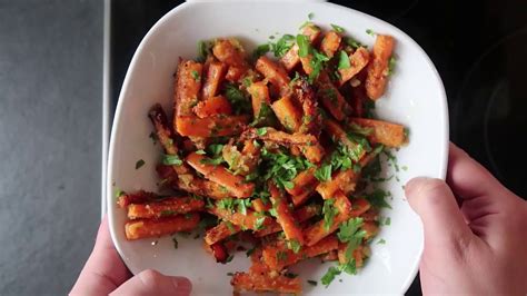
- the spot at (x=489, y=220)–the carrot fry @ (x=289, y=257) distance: 4.5 inches.
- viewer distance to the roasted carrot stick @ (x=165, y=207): 21.8 inches.
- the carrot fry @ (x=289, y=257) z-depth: 22.2 inches.
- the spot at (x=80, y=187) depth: 24.2 inches.
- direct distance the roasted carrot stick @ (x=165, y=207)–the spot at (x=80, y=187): 3.4 inches.
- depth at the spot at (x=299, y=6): 21.5 inches.
